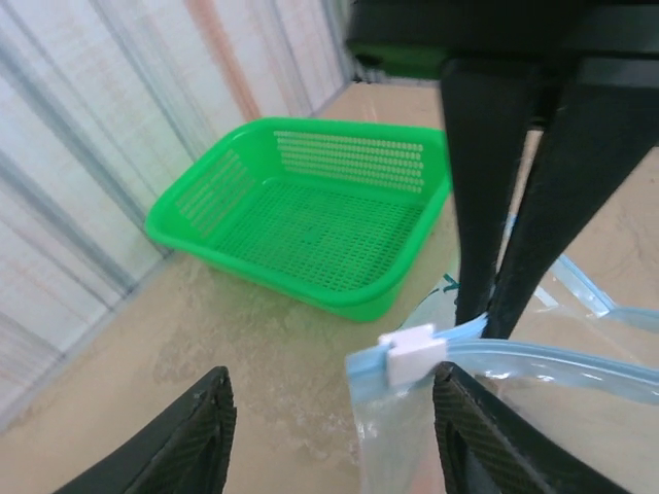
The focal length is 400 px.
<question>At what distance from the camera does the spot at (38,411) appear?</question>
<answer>Its depth is about 19.4 inches.</answer>
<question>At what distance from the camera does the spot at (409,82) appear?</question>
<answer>Its depth is about 31.6 inches.</answer>
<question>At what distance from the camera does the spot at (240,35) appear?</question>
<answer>Its depth is about 25.7 inches.</answer>
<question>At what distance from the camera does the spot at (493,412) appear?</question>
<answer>Its depth is about 2.8 inches.</answer>
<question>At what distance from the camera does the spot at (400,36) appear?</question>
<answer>Its depth is about 3.5 inches.</answer>
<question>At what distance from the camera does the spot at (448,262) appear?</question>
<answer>Its depth is about 18.3 inches.</answer>
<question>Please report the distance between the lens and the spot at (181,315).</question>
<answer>Somewhere near 20.9 inches.</answer>
